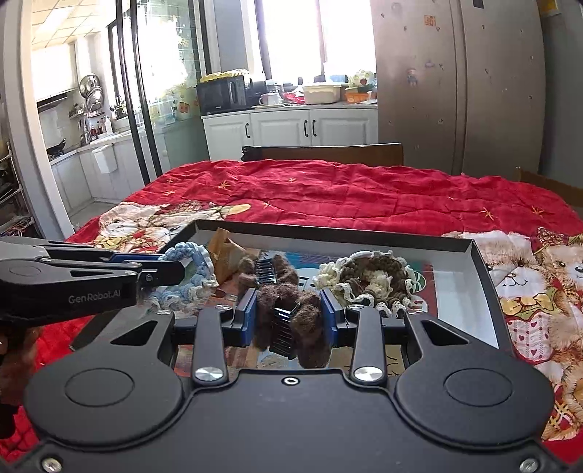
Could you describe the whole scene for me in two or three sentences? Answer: A black-rimmed tray holding braided rings and brown textured items sits on a red floral cloth, with black gripper parts in the foreground. Behind it is a bright kitchen area with white cabinets, a counter with various items and tall grey doors.
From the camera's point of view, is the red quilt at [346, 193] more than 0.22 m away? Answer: Yes
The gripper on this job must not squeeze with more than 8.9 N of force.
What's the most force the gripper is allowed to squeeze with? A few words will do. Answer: At most 8.9 N
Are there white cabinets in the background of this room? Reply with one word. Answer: Yes
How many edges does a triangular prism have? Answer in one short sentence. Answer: A triangular prism has nine edges.
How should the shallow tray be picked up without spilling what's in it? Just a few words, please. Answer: Keep it level, gripping opposite sides
